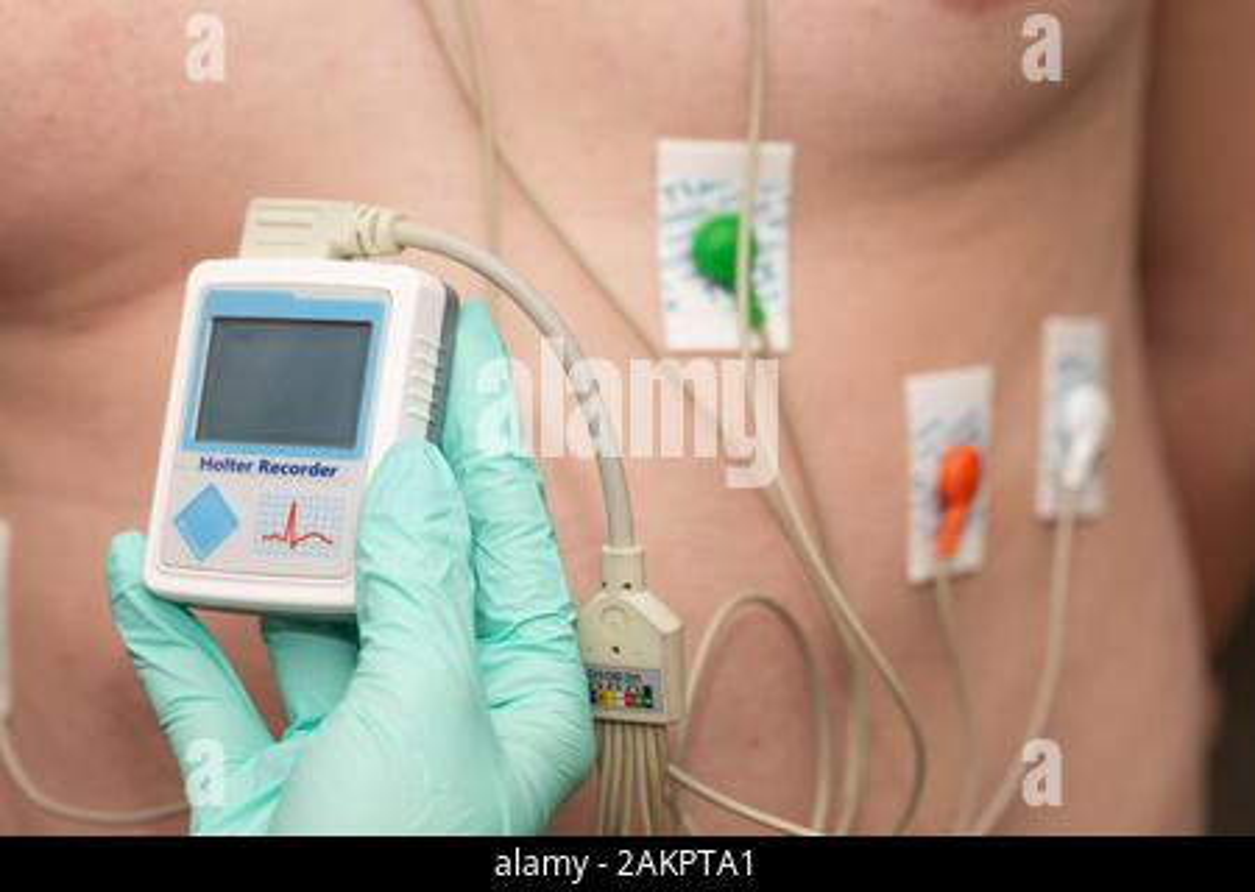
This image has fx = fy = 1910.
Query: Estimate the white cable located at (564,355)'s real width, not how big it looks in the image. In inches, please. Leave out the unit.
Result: 0.2
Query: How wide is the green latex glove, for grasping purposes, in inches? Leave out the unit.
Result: 4.4
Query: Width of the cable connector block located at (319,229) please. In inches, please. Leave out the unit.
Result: 0.5
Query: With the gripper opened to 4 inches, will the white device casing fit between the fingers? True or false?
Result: True
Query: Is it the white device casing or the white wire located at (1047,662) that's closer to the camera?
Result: white device casing
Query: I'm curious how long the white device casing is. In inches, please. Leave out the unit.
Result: 3.6
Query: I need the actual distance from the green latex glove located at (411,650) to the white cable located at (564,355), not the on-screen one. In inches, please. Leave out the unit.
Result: 3.0
